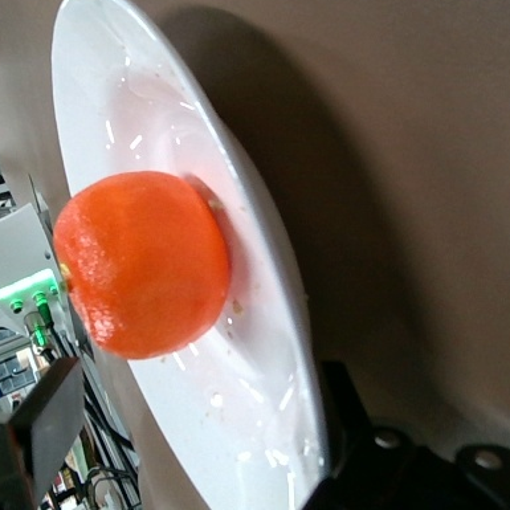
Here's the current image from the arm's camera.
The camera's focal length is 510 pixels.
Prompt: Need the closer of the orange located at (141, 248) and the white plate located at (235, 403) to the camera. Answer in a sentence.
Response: For the orange located at (141, 248) versus the white plate located at (235, 403), closer to the camera is the orange.

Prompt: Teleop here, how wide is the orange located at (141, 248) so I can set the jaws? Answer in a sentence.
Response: Edge to edge, the orange located at (141, 248) spans 5.8 cm.

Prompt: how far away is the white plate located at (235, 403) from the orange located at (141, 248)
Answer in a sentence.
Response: The white plate located at (235, 403) lies at a distance from the orange located at (141, 248) of about 9.0 cm.

